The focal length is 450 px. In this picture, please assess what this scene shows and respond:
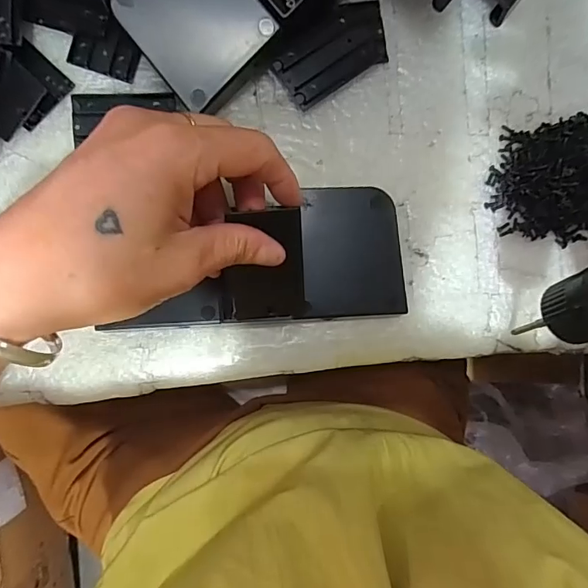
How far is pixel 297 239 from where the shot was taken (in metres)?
0.243

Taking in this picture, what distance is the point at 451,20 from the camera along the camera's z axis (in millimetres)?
270

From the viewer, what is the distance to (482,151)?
0.275 metres

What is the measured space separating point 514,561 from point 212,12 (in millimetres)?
282

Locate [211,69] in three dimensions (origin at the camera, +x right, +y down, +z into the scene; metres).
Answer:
(-0.043, -0.116, 0.234)

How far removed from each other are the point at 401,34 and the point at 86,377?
270 mm

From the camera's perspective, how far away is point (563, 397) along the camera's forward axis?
850mm

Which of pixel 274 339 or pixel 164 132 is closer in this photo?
pixel 164 132

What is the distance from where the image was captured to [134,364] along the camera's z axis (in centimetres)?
25.6

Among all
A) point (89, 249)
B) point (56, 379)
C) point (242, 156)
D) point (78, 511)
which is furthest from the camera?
point (78, 511)

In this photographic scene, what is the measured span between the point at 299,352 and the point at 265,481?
0.293 ft

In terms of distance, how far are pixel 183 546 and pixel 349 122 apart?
271 millimetres

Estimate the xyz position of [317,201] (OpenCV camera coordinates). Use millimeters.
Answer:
(13, -51, 247)

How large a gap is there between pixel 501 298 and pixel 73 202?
240 mm

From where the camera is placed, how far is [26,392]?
0.252 m

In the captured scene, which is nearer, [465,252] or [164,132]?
[164,132]

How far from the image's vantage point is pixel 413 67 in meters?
0.270

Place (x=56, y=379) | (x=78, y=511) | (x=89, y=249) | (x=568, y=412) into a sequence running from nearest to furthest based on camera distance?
(x=89, y=249)
(x=56, y=379)
(x=78, y=511)
(x=568, y=412)

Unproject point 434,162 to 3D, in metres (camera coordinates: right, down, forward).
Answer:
(0.085, -0.080, 0.273)

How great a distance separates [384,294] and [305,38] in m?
0.149

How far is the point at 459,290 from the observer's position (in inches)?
10.80

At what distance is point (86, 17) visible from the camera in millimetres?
239
